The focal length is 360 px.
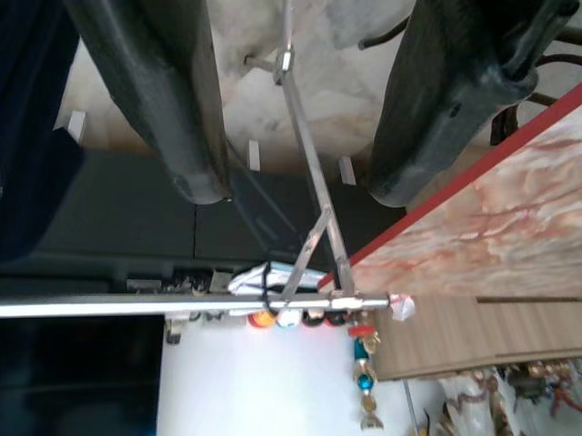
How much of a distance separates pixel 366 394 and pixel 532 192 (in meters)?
1.11

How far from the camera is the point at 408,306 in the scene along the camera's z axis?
3.951 ft

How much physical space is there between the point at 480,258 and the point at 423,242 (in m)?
0.15

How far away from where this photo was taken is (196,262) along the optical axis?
934 millimetres

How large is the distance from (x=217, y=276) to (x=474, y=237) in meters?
0.69

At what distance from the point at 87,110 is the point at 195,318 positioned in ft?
2.50

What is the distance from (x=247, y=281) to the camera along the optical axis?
3.432ft

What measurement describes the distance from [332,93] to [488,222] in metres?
0.84

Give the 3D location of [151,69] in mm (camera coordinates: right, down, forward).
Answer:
(-27, -29, 69)

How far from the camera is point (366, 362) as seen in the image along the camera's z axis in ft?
4.34

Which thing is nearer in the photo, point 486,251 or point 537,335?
point 486,251

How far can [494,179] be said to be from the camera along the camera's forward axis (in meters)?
0.36

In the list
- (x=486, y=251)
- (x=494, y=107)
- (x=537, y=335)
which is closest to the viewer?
(x=494, y=107)

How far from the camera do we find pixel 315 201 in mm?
616

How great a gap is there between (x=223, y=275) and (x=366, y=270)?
509 millimetres

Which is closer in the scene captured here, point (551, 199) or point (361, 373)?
point (551, 199)

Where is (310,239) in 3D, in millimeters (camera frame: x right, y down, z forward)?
(27, 26, 528)

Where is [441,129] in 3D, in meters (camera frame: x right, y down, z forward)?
(0.028, -0.017, 0.068)

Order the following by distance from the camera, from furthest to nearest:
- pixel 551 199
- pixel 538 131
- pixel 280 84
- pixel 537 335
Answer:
pixel 537 335 > pixel 280 84 > pixel 551 199 > pixel 538 131

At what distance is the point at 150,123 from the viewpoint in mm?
66

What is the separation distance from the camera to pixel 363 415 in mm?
1266

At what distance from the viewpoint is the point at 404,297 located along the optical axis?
1213 mm

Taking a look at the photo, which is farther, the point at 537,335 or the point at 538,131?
the point at 537,335
